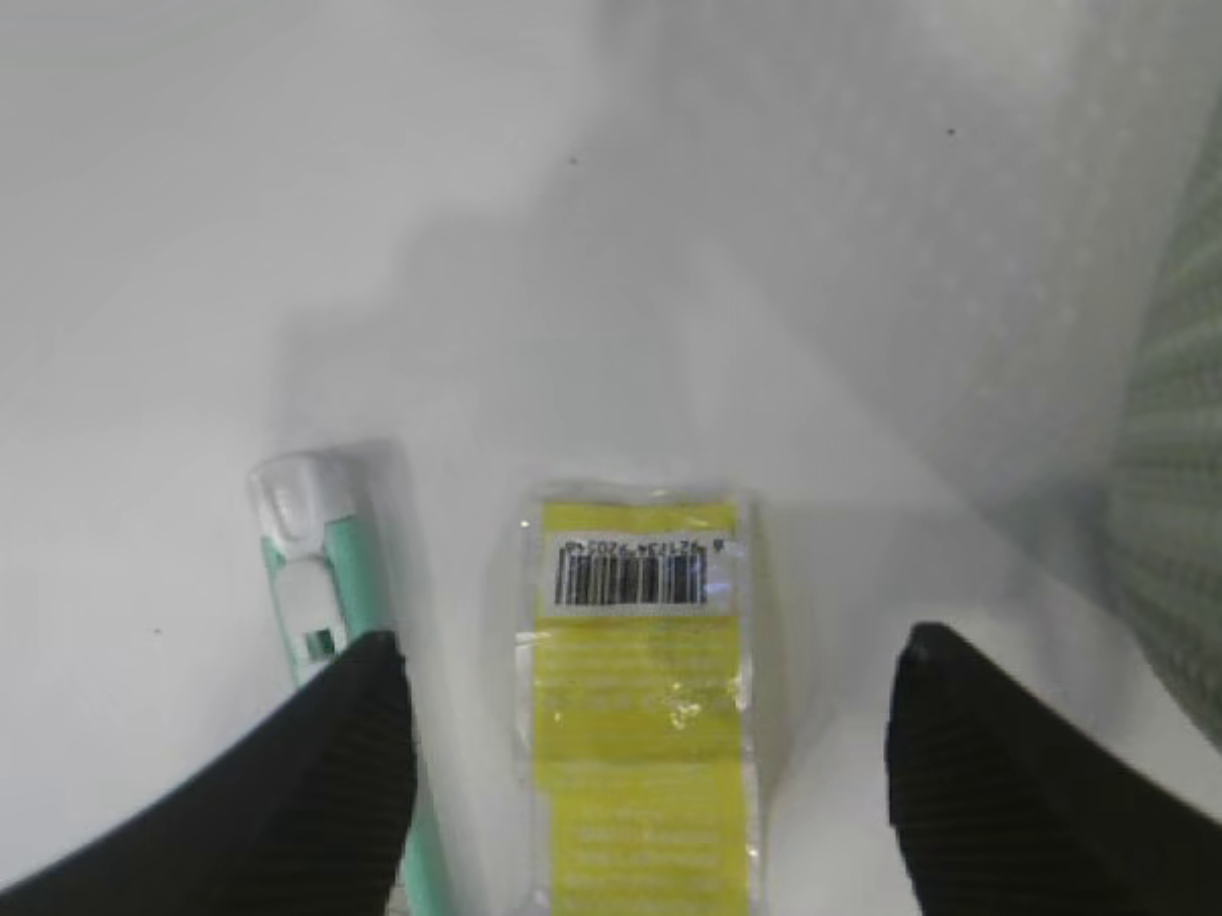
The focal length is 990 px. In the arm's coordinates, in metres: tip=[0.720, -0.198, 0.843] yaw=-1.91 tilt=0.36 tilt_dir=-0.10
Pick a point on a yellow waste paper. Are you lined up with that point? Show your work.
Yellow waste paper: pixel (639, 752)
Spot straight below the gripper: (660, 586)
Gap right in the image ≈ -0.003 m
Gap up in the image ≈ -0.024 m
Image right, in the arm's axes = (cos(yaw), sin(yaw)) = (cos(-1.91), sin(-1.91)) = (-0.333, -0.943)
Image up, in the arm's axes = (-sin(yaw), cos(yaw)) = (0.943, -0.333)
Move = gap right × image right + gap up × image up = -0.003 × (-0.333, -0.943) + (-0.024) × (0.943, -0.333) = (-0.022, 0.011) m
Goal = tip + move = (0.720, -0.198) + (-0.022, 0.011) = (0.698, -0.187) m
Length of the move = √((-0.022)² + 0.011²) = 0.025 m
Lined up (within 0.02 m)? 0.025 ≥ 0.02, so no
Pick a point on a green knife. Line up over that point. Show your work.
Green knife: pixel (327, 588)
Spot straight below the gripper: (660, 586)
Gap right in the image ≈ -0.054 m
Gap up in the image ≈ 0.000 m
Image right, in the arm's axes = (cos(yaw), sin(yaw)) = (cos(-1.91), sin(-1.91)) = (-0.333, -0.943)
Image up, in the arm's axes = (-sin(yaw), cos(yaw)) = (0.943, -0.333)
Move = gap right × image right + gap up × image up = -0.054 × (-0.333, -0.943) + 0.000 × (0.943, -0.333) = (0.018, 0.051) m
Goal = tip + move = (0.720, -0.198) + (0.018, 0.051) = (0.738, -0.147) m
Length of the move = √(0.018² + 0.051²) = 0.054 m
Lined up to begin with (within 0.02 m)? 0.054 ≥ 0.02, so no
